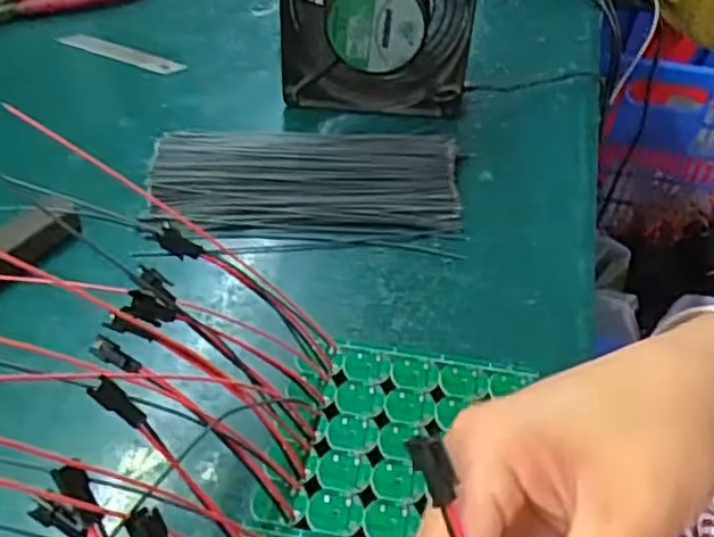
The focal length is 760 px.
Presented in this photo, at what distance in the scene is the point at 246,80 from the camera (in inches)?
21.31

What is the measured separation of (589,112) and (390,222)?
0.197 metres

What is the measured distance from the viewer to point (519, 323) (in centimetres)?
38.3

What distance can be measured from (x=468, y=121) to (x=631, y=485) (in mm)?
348

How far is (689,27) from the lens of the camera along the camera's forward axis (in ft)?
4.353

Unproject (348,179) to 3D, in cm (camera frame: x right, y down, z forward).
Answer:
(-0.5, -5.2, 44.8)

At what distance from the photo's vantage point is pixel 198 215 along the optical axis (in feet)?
1.394

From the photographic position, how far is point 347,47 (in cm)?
48.5

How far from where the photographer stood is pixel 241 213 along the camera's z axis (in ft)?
1.402

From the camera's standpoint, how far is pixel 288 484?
300mm

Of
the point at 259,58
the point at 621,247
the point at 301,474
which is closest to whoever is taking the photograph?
the point at 301,474

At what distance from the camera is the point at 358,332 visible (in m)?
0.371

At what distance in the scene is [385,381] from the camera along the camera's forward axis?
34.2cm

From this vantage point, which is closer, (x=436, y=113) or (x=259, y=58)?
(x=436, y=113)

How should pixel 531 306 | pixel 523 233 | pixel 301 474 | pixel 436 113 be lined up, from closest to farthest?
pixel 301 474 < pixel 531 306 < pixel 523 233 < pixel 436 113

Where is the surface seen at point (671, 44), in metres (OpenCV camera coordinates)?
(0.566, -0.402, 1.374)

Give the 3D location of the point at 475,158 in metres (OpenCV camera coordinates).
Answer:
(0.075, -0.069, 0.484)

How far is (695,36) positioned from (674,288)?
1.563 ft

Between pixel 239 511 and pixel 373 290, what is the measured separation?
13.8cm

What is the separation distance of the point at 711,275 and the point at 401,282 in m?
0.962

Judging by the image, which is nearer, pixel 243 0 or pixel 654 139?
pixel 243 0

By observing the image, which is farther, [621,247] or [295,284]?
[621,247]

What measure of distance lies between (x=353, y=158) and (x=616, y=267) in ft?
2.901
